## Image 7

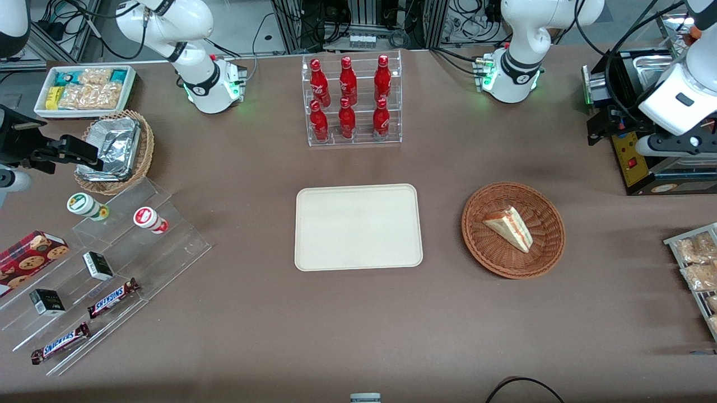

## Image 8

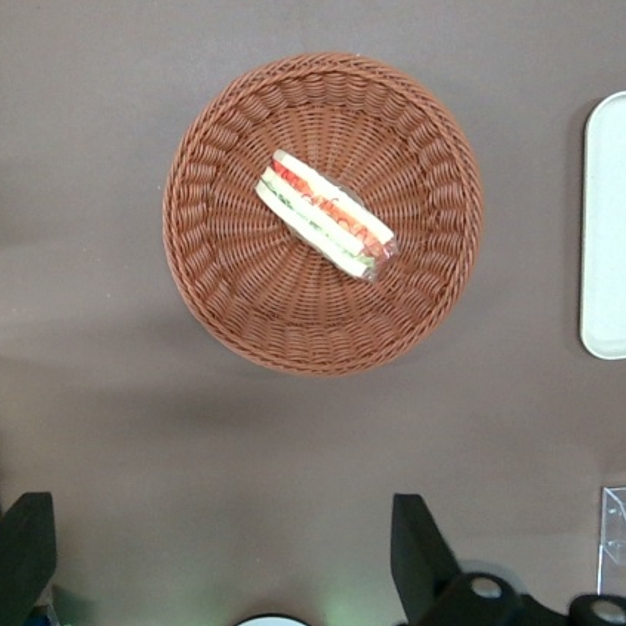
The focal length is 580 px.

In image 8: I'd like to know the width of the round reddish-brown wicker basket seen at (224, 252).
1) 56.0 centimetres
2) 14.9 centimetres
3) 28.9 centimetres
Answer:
3)
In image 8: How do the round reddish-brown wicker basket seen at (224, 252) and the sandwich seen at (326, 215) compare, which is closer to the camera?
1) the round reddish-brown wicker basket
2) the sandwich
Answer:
2)
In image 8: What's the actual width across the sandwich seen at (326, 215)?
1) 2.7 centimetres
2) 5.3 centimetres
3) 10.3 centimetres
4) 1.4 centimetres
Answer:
2)
